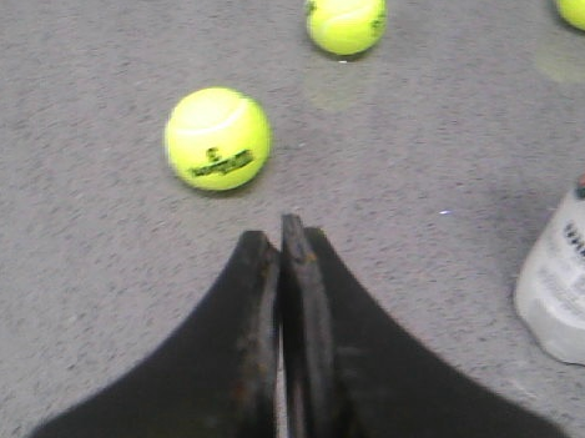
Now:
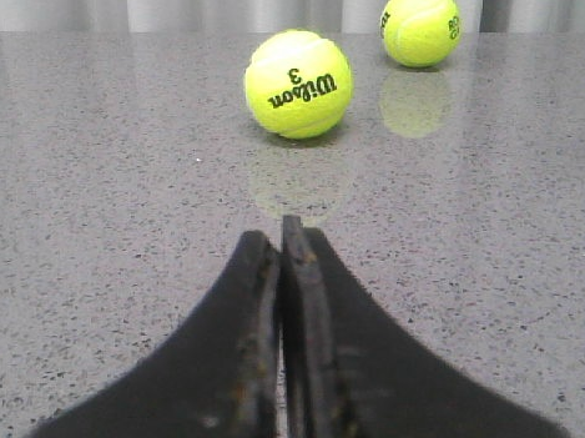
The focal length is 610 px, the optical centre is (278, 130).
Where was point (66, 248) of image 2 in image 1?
[6, 359]
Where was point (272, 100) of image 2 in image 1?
[191, 171]
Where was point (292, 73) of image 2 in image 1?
[211, 152]
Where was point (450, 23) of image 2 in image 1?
[374, 23]
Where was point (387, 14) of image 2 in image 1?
[312, 6]
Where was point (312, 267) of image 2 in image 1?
on the gripper
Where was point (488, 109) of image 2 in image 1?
[394, 134]
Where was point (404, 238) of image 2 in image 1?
hidden
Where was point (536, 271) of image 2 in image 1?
hidden
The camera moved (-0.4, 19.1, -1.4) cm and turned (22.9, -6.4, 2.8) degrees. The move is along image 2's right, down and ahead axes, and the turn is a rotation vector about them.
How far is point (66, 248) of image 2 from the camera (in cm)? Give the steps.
Match in image 1: (6, 359)
Lens distortion: small
Without the rotation = (6, 359) rotated by (-22.9, 6.4, -2.8) degrees = (42, 702)
Shift in y = 702 − 248 = 454 px
Pixels from centre = 702 − 130 = 572 px
Depth = (focal length × move down − pixels from centre × move ahead) / shift = (610 × 19.1 − 572 × (-1.4)) / 454 = (11651 − (-800.8)) / 454 = 12451.8 / 454 = 27.4 cm
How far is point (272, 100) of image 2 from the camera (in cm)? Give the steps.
Match in image 1: (191, 171)
Lens distortion: small
Without the rotation = (191, 171) rotated by (-22.9, 6.4, -2.8) degrees = (263, 439)
Shift in y = 439 − 100 = 339 px
Pixels from centre = 439 − 130 = 309 px
Depth = (focal length × move down − pixels from centre × move ahead) / shift = (610 × 19.1 − 309 × (-1.4)) / 339 = (11651 − (-432.6)) / 339 = 12083.6 / 339 = 35.6 cm
